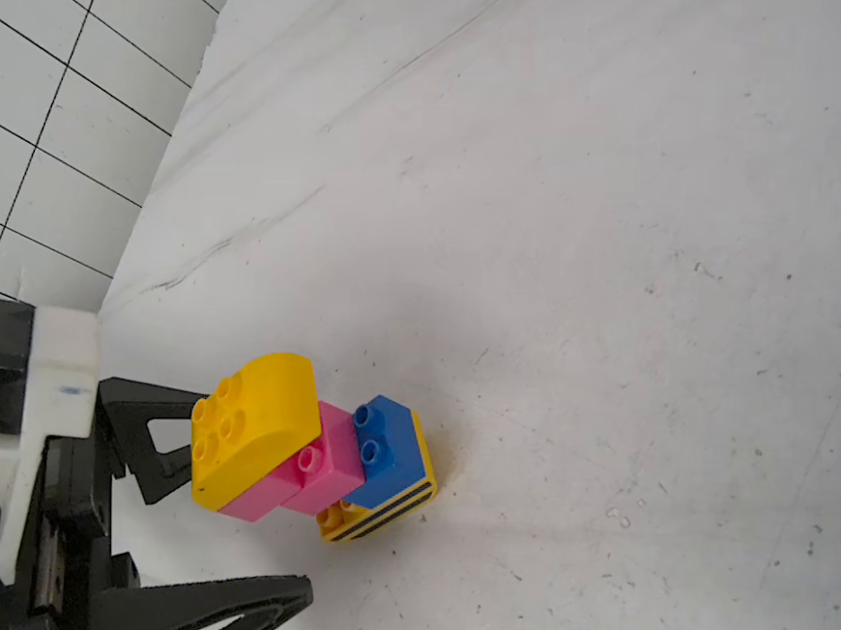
If a scanner swept across the photo starting from its left edge, which would it reach first, the blue brick seen at x=387, y=423 or the lego seen at x=257, y=419? Answer: the lego
If the arm is centered on the blue brick seen at x=387, y=423 and needs to be centered on the lego seen at x=257, y=419, does it move left or right in the camera view? Answer: left
